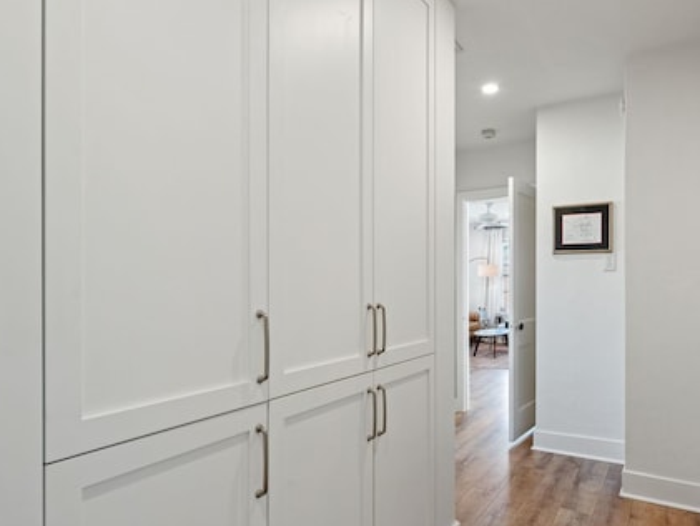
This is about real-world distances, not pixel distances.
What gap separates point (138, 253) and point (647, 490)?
3.16m

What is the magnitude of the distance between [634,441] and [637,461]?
0.12 m

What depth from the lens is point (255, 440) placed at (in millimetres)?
1291

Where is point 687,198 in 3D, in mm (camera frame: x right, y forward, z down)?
(1948, 2787, -367)

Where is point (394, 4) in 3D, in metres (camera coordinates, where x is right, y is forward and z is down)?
(0.18, 2.00, -1.01)

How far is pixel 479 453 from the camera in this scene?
3.72 metres

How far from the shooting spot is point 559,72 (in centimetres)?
322

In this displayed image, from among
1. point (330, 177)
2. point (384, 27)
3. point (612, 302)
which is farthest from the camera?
point (612, 302)

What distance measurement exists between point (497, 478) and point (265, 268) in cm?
266

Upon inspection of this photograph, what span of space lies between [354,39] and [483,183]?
3388 mm

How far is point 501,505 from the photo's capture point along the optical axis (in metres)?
2.82

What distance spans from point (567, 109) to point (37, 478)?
391 cm

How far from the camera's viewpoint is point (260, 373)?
1.31 m

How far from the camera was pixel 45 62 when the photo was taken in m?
0.90

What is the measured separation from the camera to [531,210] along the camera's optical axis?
430cm

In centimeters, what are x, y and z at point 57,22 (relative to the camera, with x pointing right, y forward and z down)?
(-51, 92, -41)

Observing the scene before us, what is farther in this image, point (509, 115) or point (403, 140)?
point (509, 115)

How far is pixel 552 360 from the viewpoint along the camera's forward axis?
12.2ft

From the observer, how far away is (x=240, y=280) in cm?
126

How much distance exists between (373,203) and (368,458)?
2.97ft

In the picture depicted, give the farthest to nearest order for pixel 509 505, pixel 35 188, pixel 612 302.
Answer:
pixel 612 302 → pixel 509 505 → pixel 35 188

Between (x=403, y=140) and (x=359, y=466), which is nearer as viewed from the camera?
(x=359, y=466)

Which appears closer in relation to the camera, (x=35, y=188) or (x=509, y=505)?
(x=35, y=188)
